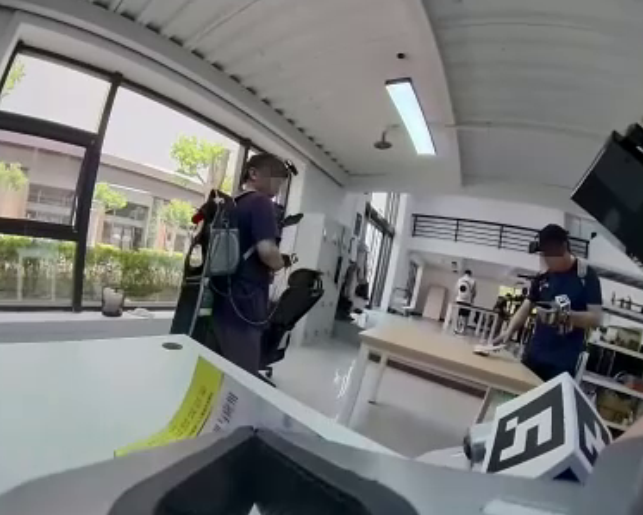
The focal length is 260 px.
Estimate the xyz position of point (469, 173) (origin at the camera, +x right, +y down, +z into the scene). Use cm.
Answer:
(224.1, -129.0, 386.9)

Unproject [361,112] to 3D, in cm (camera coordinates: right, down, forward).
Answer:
(50.5, -166.0, 296.3)

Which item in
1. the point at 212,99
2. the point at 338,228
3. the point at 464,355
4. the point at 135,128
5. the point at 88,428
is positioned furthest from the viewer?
the point at 338,228

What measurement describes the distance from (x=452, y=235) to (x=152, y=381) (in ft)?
19.525

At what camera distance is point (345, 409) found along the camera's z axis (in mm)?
1419

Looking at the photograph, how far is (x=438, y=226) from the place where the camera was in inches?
219.98

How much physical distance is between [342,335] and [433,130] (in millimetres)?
3290

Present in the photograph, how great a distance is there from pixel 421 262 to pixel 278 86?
14.286ft

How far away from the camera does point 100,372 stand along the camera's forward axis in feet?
1.123

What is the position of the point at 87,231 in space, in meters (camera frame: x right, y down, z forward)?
(-1.928, -0.309, 1.640)

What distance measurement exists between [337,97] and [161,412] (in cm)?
316.8

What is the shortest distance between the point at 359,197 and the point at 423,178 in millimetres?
1554

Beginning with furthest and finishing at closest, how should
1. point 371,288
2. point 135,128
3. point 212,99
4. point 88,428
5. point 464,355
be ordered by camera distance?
point 371,288 → point 212,99 → point 135,128 → point 464,355 → point 88,428

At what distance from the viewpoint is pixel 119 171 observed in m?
1.919

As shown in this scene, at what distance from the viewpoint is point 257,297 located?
1236mm

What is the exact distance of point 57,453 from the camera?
0.140 metres

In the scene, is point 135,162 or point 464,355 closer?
point 464,355

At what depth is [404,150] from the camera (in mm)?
3701

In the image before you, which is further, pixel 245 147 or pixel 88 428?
pixel 245 147

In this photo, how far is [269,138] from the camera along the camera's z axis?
3.185 metres

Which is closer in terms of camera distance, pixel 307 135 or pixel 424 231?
pixel 307 135

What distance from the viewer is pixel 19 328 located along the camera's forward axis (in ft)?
3.343

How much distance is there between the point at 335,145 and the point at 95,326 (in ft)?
12.422
